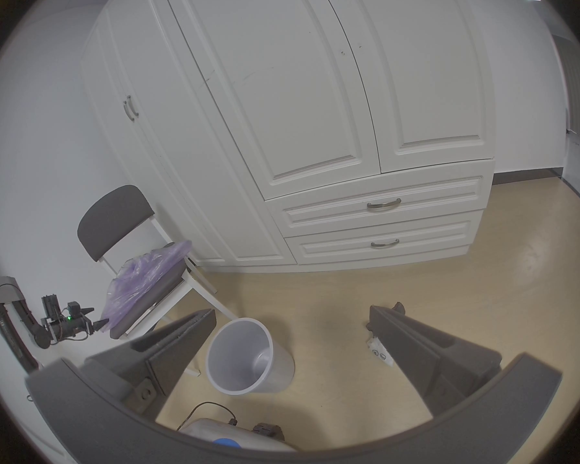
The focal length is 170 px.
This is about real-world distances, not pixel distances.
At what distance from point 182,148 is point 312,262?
729 mm

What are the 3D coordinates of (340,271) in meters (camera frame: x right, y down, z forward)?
(0.244, 0.191, 0.773)

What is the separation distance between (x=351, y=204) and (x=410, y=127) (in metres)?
0.285

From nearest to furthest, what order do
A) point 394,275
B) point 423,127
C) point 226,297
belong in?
1. point 423,127
2. point 394,275
3. point 226,297

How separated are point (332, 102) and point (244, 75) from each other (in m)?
0.248

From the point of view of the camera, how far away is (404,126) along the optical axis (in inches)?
13.14

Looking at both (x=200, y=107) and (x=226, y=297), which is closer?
(x=200, y=107)

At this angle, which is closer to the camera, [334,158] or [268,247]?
[334,158]

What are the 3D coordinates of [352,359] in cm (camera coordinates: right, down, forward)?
(21.1, 43.2, 46.6)

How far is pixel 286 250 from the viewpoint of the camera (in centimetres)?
75.9

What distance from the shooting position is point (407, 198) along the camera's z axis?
44.8cm

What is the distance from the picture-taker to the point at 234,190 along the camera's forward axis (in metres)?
0.600

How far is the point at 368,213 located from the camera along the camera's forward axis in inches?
20.67

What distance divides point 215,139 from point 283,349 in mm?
731

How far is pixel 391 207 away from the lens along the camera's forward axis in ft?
1.602

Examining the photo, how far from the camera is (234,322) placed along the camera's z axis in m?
0.484

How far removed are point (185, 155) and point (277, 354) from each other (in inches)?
29.08

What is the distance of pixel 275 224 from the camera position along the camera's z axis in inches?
26.19

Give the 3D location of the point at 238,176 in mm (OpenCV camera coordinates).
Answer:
(-180, -193, 558)

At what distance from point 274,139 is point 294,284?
0.653 metres

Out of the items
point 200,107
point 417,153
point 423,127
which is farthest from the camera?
point 200,107

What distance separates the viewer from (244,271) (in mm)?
993
